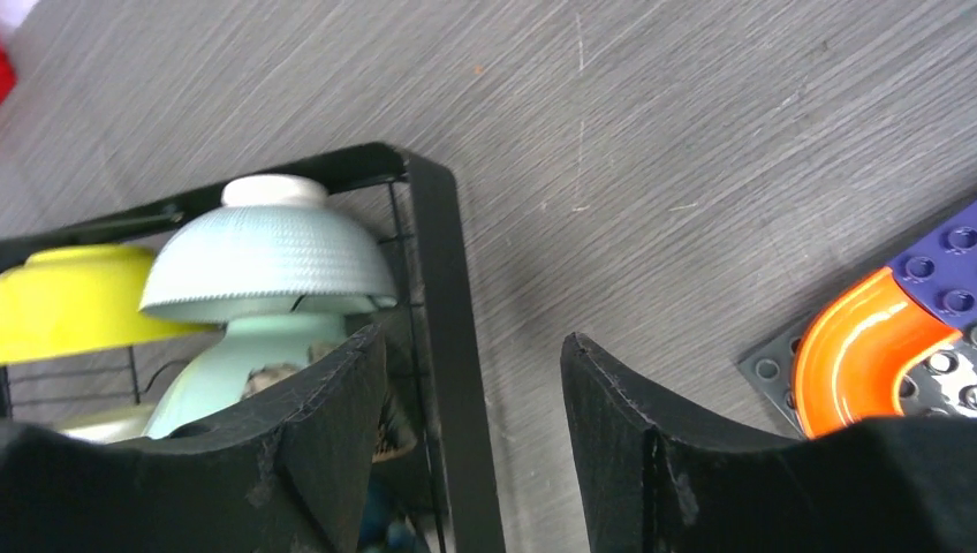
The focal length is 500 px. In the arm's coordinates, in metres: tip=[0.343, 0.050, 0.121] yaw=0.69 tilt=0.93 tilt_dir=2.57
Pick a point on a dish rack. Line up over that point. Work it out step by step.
Dish rack: pixel (429, 230)
Where the gripper would land: (559, 318)
Gap right in the image ~ -0.041 m
Gap up in the image ~ 0.039 m
Image right, in the arm's axes = (cos(yaw), sin(yaw)) = (cos(0.69), sin(0.69)) = (0.771, 0.637)
Image up, in the arm's axes = (-sin(yaw), cos(yaw)) = (-0.637, 0.771)
Move = gap right * image right + gap up * image up = -0.041 * (0.771, 0.637) + 0.039 * (-0.637, 0.771) = (-0.056, 0.004) m
New position = tip + move = (0.343, 0.050) + (-0.056, 0.004) = (0.287, 0.054) m
Length of the move = sqrt((-0.056)**2 + 0.004**2) = 0.056 m
Lined up already (within 0.02 m)? 0.056 >= 0.02, so no
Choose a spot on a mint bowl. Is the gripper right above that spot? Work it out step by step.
Mint bowl: pixel (265, 259)
Where the gripper would land: (559, 318)
Gap right in the image ~ -0.088 m
Gap up in the image ~ 0.026 m
Image right, in the arm's axes = (cos(yaw), sin(yaw)) = (cos(0.69), sin(0.69)) = (0.771, 0.637)
Image up, in the arm's axes = (-sin(yaw), cos(yaw)) = (-0.637, 0.771)
Move = gap right * image right + gap up * image up = -0.088 * (0.771, 0.637) + 0.026 * (-0.637, 0.771) = (-0.084, -0.036) m
New position = tip + move = (0.343, 0.050) + (-0.084, -0.036) = (0.259, 0.014) m
Length of the move = sqrt((-0.084)**2 + (-0.036)**2) = 0.091 m
Lined up (within 0.02 m)? 0.091 >= 0.02, so no
